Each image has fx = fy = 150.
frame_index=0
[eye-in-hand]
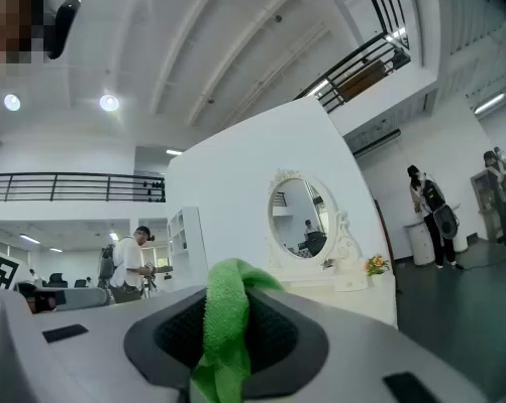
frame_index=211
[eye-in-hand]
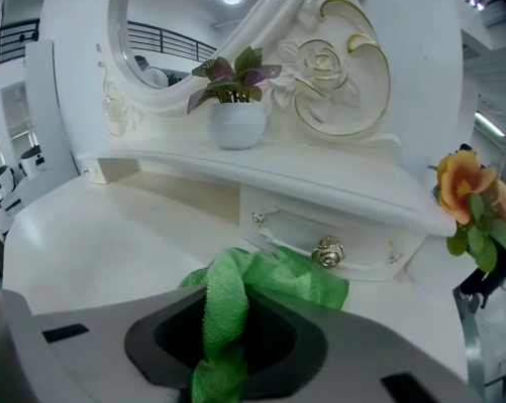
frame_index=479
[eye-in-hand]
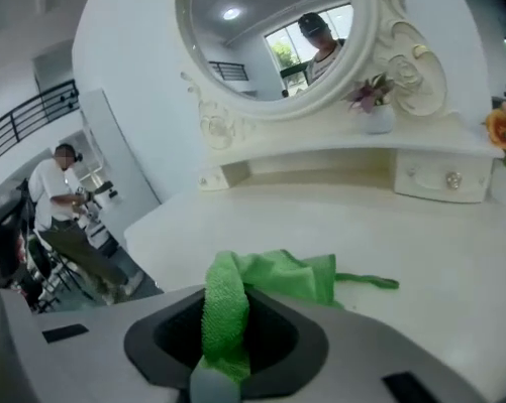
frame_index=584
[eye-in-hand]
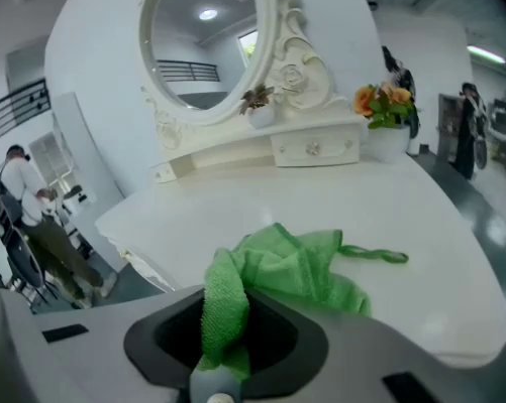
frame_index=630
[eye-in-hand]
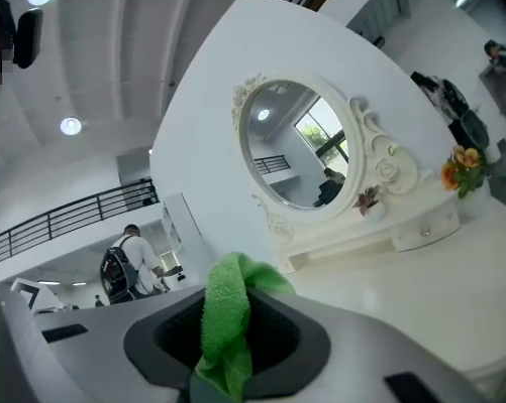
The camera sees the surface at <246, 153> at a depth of 0.79 m.
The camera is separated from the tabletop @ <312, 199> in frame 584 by 0.21 m.
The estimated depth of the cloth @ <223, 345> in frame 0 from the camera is 0.07 m.
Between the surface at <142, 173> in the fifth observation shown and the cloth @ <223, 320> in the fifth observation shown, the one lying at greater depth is the surface at <142, 173> in the fifth observation shown.
